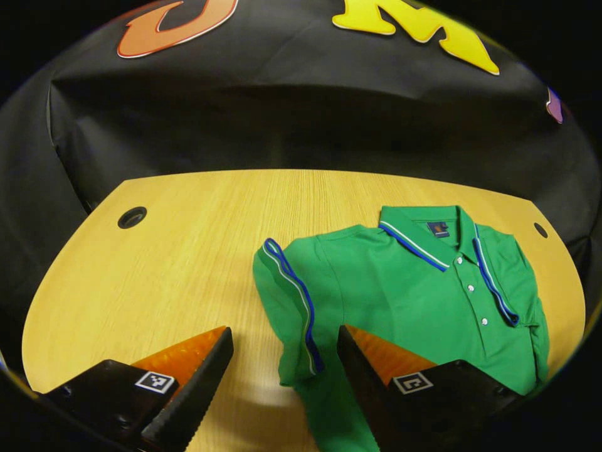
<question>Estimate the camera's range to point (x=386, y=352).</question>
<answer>About 0.086 m.</answer>
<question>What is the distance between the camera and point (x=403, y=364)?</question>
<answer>About 0.071 m.</answer>
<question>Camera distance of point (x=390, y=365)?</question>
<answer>About 0.072 m.</answer>
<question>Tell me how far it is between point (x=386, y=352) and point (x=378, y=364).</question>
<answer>About 0.013 m.</answer>
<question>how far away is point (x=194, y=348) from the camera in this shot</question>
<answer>About 0.087 m.</answer>
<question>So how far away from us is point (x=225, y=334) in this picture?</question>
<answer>About 0.113 m.</answer>
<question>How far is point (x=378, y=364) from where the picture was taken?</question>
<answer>About 0.076 m.</answer>
